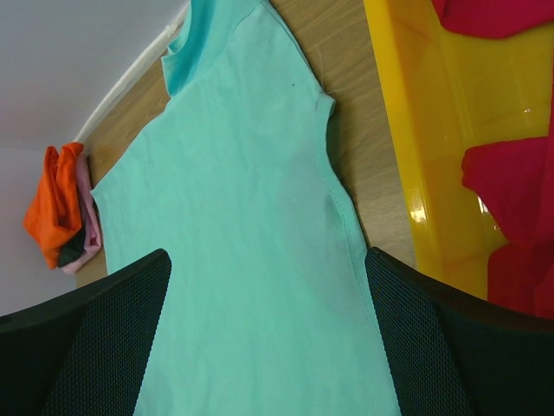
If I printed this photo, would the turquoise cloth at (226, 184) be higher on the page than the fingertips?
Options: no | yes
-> yes
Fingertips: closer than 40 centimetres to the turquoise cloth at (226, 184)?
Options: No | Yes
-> Yes
